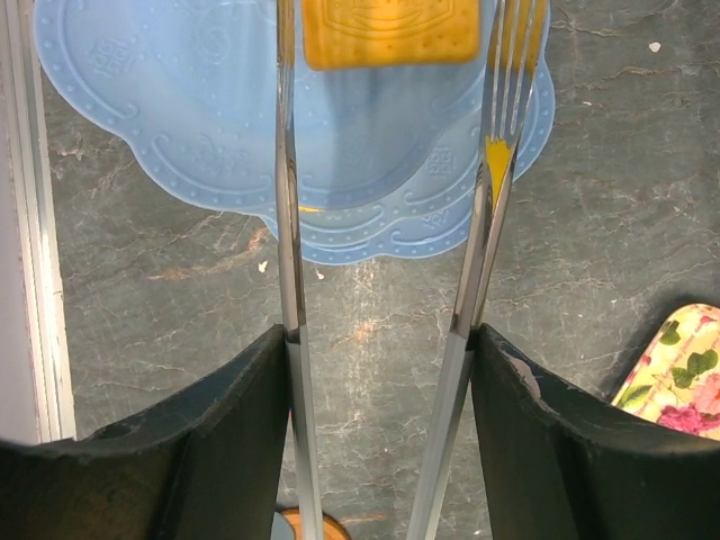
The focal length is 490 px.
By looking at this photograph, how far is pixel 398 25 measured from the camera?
0.490ft

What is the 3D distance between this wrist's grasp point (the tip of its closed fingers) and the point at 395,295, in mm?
234

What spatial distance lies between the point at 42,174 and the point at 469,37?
15.87 inches

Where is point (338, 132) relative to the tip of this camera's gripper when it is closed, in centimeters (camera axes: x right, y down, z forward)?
(-1.4, -6.6, 1.7)

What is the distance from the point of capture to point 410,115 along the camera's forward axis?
0.518ft

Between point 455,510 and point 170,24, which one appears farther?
point 455,510

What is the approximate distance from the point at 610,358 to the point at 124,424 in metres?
0.364

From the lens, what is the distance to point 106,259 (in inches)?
16.63

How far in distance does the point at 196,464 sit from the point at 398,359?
0.330 meters

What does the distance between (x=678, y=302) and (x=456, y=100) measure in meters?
0.290

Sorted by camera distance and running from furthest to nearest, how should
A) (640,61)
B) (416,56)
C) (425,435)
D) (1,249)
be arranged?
(1,249) > (425,435) > (640,61) > (416,56)

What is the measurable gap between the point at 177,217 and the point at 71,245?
102mm

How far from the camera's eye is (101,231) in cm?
41.8

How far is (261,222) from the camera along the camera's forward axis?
391 mm

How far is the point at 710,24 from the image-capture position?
30.8 cm

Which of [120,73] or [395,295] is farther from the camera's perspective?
[395,295]

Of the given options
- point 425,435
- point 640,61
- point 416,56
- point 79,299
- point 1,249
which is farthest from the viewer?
point 1,249

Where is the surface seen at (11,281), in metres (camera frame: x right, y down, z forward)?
(-0.329, 0.011, 0.476)

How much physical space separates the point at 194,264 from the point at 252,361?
0.320m

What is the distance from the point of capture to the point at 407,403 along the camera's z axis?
0.397 metres

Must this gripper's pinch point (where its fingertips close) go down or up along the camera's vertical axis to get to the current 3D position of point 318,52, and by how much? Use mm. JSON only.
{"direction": "up", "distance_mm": 88}

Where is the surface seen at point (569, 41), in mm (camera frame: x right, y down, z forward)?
(145, -158, 326)

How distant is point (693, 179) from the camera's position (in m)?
0.327

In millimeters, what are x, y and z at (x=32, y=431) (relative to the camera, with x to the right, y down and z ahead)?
(-334, 165, 512)

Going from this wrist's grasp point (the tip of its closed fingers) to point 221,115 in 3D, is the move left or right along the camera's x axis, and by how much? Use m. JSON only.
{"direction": "left", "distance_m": 0.053}

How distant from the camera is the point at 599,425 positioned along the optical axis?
0.238ft

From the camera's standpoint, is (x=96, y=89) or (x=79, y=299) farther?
(x=79, y=299)
